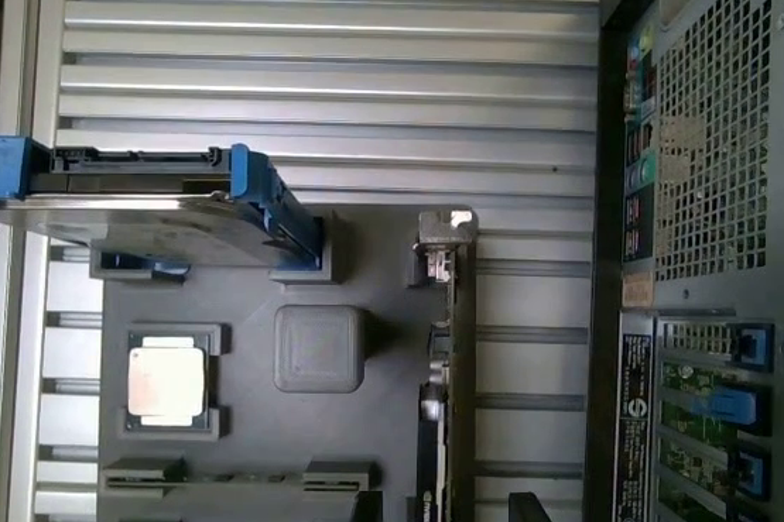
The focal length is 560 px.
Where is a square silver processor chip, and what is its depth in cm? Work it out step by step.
Location: (167, 375)
Endpoints: (165, 347), (165, 425)
Size in the image = 425 - 347 = 78 px
Actual size ~ 4.2 cm
Distance = focal length * actual size / size in the image = 560 * 4.2 / 78 = 30.2 cm
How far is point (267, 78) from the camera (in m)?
0.330
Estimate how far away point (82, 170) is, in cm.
17.4
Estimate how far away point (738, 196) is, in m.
0.200
